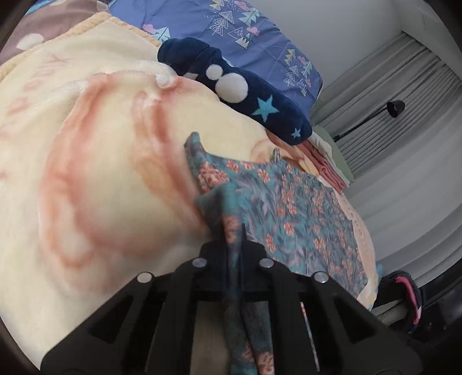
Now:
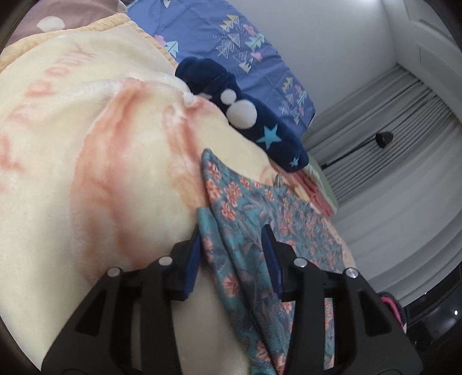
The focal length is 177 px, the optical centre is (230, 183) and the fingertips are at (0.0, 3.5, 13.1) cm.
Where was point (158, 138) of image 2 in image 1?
[123, 124]
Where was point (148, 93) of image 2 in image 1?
[116, 84]
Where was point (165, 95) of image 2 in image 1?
[135, 82]
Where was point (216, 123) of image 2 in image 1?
[198, 100]
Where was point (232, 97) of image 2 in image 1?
[218, 72]
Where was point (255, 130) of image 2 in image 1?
[248, 103]
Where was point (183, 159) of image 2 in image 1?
[150, 140]
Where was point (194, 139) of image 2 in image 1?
[167, 119]
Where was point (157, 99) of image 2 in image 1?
[126, 87]
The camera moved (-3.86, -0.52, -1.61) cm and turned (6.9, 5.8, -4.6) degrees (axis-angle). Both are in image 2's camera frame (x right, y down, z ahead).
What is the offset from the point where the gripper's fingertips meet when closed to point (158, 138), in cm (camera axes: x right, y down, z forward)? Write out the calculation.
In image 1: (123, 124)
Lens distortion: too large to triangulate
Depth by eye: about 13.6 cm
Right of the camera: about -6.1 cm
Down from the camera: about -3.8 cm
Offset = (right, down, depth) - fingertips = (-6.1, -3.8, 13.6) - (0.0, 3.5, 13.1) = (-6.1, -7.3, 0.5) cm
Between the fingers? no
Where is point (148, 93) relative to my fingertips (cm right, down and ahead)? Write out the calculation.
In image 1: (116, 84)
Lens distortion: too large to triangulate
Depth by eye: about 14.4 cm
Right of the camera: about -8.0 cm
Down from the camera: about -8.8 cm
Offset = (right, down, depth) - fingertips = (-8.0, -8.8, 14.4) - (0.0, 3.5, 13.1) = (-8.0, -12.3, 1.3) cm
Between the fingers? no
